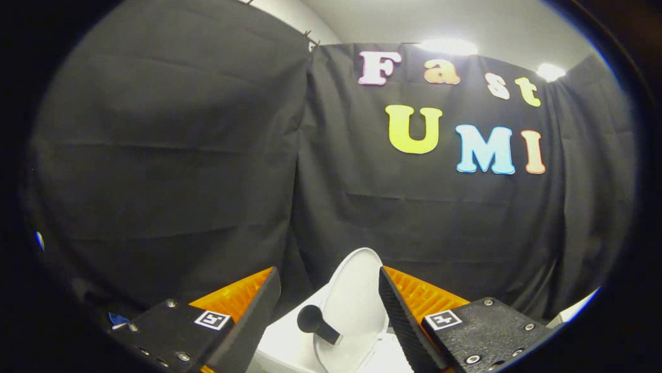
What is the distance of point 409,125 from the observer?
3.633 ft

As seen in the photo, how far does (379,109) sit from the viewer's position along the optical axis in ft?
3.82

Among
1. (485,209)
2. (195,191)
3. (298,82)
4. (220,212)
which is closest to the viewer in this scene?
(195,191)

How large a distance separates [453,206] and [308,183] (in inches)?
31.85

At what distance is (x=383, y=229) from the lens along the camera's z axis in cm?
106.6

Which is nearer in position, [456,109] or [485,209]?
[485,209]

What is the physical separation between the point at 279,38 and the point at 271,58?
296 mm

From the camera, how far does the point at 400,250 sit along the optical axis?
102.8 centimetres

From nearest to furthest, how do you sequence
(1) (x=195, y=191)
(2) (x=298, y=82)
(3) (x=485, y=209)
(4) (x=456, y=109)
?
(1) (x=195, y=191) → (3) (x=485, y=209) → (4) (x=456, y=109) → (2) (x=298, y=82)

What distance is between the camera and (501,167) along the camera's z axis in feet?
2.95

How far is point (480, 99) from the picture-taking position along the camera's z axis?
3.189 feet

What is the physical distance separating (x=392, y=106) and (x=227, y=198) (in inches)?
42.24

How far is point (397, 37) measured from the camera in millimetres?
2508

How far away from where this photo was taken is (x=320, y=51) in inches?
52.99

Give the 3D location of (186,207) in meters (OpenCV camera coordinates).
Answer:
(-0.517, 0.088, 0.615)

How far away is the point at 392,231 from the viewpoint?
105.2cm

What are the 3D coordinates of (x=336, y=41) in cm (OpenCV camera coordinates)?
(6.9, -288.6, 278.2)

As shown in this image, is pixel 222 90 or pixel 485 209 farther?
pixel 485 209

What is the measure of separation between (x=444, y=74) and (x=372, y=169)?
934 mm

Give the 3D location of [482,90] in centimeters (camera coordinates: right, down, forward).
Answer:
(100.1, -72.5, 96.8)

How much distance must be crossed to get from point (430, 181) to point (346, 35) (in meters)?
3.52

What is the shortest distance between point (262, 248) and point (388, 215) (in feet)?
2.17
